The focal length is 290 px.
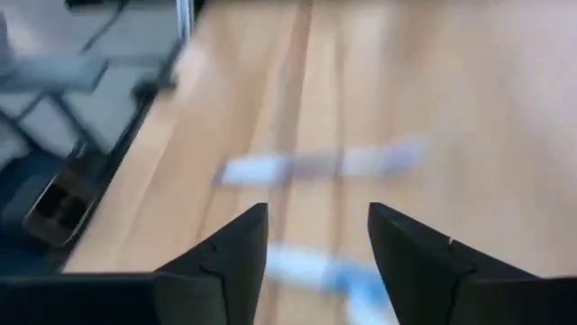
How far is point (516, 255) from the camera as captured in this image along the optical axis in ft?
0.678

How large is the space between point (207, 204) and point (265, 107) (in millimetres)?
127

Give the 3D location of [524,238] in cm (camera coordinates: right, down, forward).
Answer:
(17.3, 5.6, 21.2)

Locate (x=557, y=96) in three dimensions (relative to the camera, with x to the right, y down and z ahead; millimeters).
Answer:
(267, -67, 287)

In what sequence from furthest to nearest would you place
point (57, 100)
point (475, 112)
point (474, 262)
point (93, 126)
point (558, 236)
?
1. point (57, 100)
2. point (93, 126)
3. point (475, 112)
4. point (558, 236)
5. point (474, 262)

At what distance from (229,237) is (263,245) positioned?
0.068ft

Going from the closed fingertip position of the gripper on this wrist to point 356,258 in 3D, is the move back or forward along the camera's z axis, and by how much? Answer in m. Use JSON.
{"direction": "forward", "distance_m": 0.109}

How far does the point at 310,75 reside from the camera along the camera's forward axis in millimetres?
350

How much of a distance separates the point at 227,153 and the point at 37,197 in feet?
0.504

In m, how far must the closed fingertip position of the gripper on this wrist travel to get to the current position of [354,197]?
0.147

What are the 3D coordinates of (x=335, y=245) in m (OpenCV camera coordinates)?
(0.036, 0.063, 0.226)

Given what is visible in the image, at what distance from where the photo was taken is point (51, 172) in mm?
230

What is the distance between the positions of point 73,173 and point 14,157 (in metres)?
0.131

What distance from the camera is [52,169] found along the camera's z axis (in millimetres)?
235

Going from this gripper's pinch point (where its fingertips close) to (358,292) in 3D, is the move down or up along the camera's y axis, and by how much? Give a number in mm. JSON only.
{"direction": "down", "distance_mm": 73}

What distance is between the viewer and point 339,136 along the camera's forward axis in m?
0.289

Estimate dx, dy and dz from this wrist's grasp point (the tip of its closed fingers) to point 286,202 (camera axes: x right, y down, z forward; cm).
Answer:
(-1.4, 1.5, 14.4)

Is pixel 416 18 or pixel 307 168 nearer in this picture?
pixel 307 168

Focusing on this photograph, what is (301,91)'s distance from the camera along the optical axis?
13.18 inches

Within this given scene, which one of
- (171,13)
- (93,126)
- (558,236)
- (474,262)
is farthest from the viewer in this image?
(171,13)

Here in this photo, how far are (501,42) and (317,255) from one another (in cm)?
34.1

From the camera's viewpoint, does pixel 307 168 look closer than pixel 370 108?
Yes

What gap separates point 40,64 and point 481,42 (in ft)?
1.972

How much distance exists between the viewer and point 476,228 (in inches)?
8.70

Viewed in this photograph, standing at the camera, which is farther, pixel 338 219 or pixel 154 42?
pixel 154 42

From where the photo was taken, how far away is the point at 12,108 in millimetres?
370

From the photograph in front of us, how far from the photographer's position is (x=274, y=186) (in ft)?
0.868
